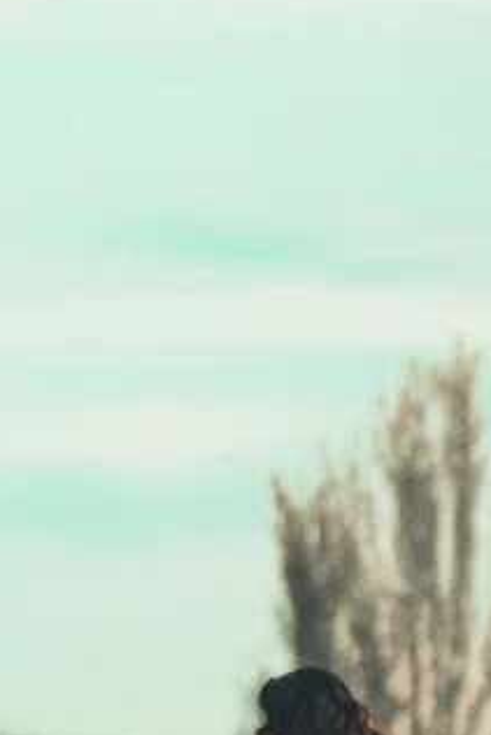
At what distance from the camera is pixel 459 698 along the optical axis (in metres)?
42.9

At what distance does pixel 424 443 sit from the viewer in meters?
45.3

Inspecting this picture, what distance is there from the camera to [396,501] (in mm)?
44936

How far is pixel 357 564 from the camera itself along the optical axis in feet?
143

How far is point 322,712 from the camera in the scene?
300 inches

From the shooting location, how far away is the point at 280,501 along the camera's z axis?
43.3 meters

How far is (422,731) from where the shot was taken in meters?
42.7

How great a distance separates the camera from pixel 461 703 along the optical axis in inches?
1686

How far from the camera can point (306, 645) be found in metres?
42.4
